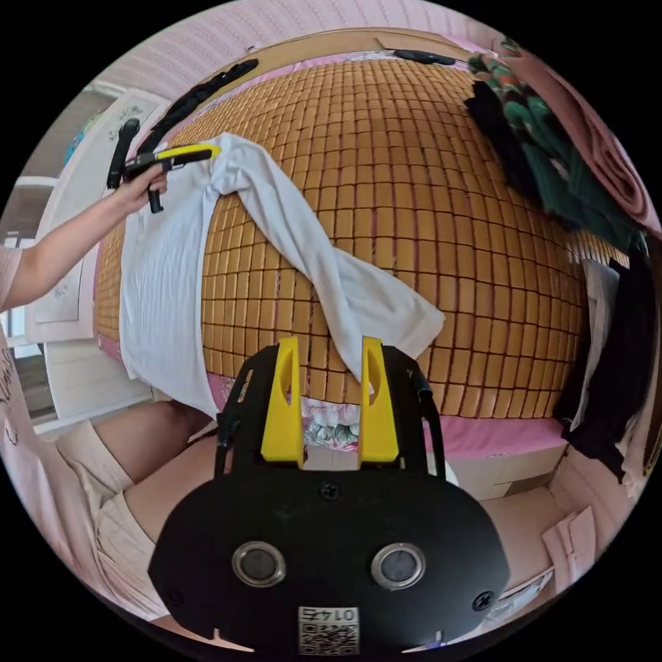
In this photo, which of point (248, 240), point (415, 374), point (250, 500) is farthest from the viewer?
point (248, 240)

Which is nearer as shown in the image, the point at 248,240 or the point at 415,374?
the point at 415,374

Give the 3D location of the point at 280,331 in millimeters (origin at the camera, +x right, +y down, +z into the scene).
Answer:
(-65, 0, 247)

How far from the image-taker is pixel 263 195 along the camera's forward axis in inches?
9.52

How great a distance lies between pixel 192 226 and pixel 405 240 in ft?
1.25

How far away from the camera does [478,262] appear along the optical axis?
17.9 cm

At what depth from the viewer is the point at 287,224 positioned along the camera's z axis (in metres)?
0.23

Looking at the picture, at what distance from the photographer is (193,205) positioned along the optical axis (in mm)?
294

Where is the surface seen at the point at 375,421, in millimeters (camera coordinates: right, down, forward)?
(17, 34, 67)

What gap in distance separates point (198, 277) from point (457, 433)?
18.01 inches

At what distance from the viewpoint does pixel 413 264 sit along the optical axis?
0.20 metres

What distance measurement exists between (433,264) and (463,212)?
0.08 metres

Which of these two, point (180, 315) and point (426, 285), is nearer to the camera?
point (426, 285)

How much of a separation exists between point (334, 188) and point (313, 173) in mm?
49

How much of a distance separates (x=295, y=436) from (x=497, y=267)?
0.855ft

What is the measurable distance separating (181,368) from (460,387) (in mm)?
452

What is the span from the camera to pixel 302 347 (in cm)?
24.0

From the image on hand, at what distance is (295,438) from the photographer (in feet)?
0.20

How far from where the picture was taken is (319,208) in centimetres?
22.5

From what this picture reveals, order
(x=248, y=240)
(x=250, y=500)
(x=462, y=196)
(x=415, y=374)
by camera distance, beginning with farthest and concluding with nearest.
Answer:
(x=248, y=240) → (x=462, y=196) → (x=415, y=374) → (x=250, y=500)

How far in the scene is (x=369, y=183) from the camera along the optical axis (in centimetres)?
20.8

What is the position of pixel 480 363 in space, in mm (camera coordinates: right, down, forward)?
(173, 37, 184)

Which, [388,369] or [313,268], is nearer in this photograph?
[388,369]
